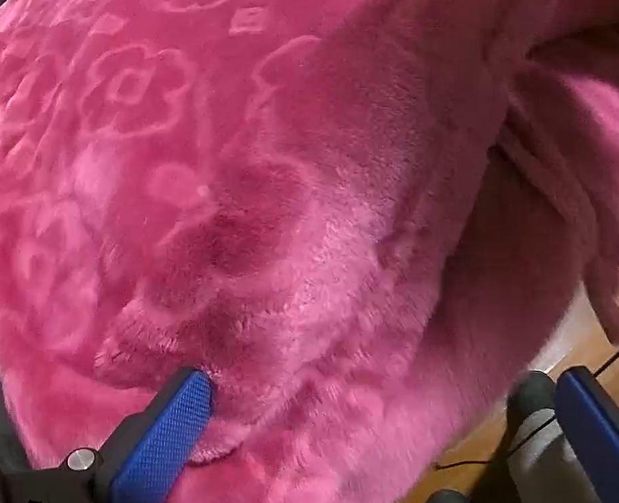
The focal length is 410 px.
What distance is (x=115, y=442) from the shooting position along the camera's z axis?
0.075m

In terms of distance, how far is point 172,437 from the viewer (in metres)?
0.086

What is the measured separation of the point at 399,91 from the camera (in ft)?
0.296

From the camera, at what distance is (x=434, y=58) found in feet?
0.283
